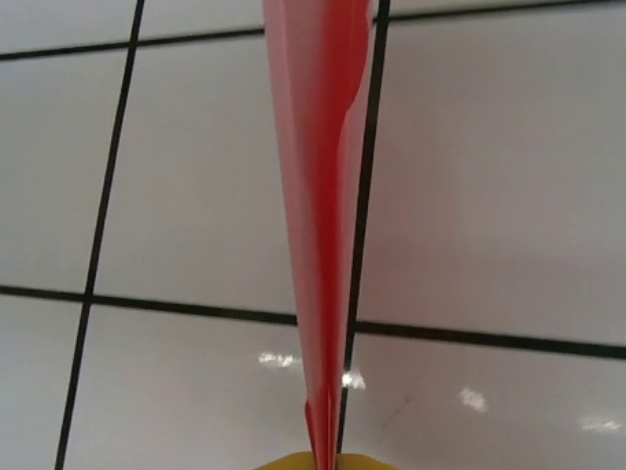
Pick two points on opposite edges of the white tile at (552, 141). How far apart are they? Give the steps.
Actual size ≈ 9.5 cm
Opposite edges: (546, 336), (556, 13)
Size in pixels = sqrt((556 - 546)^2 + (336 - 13)^2) = 323 px
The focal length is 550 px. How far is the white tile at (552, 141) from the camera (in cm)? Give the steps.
Depth = focal length * actual size / size in pixels = 550 * 9.5 / 323 = 16.2 cm
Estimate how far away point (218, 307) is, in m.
0.180
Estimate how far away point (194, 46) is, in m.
0.201
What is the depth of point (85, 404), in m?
0.191
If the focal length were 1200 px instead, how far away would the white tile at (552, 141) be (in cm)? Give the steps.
Depth = focal length * actual size / size in pixels = 1200 * 9.5 / 323 = 35.3 cm
